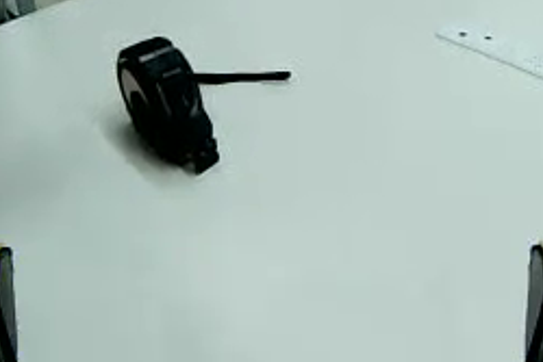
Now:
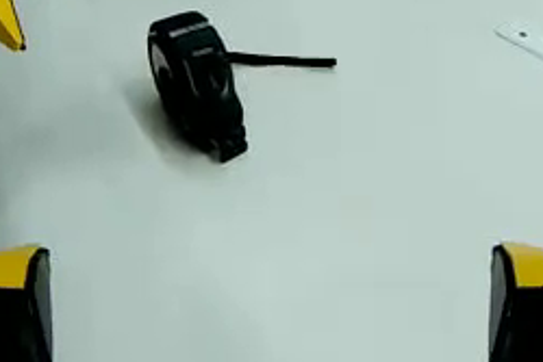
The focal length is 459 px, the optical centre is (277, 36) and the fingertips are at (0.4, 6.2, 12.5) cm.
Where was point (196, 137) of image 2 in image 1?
[171, 154]
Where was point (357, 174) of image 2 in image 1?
[323, 176]
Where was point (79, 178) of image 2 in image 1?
[62, 202]
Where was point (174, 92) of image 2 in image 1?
[147, 113]
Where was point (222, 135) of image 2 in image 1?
[197, 149]
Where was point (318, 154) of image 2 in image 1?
[284, 161]
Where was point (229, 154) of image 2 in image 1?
[203, 167]
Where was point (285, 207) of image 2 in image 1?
[260, 211]
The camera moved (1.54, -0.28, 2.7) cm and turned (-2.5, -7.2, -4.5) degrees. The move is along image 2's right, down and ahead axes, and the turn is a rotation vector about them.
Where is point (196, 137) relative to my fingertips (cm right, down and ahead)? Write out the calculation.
Same point in image 1: (171, 154)
Lens distortion: too large to triangulate
Estimated depth ~ 33.7 cm
Right of the camera ~ -6.1 cm
Down from the camera ~ 7.7 cm
Offset = (right, down, depth) - fingertips = (-6.1, 7.7, 33.7) - (0.4, 6.2, 12.5) = (-6.5, 1.5, 21.2) cm
If I closed now, would that point be between the fingertips? no
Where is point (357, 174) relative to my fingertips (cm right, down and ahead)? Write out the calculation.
Same point in image 1: (323, 176)
Lens distortion: too large to triangulate
Estimated depth ~ 32.2 cm
Right of the camera ~ 5.8 cm
Down from the camera ~ 10.2 cm
Offset = (right, down, depth) - fingertips = (5.8, 10.2, 32.2) - (0.4, 6.2, 12.5) = (5.4, 4.0, 19.7) cm
If I closed now, would that point be between the fingertips? no
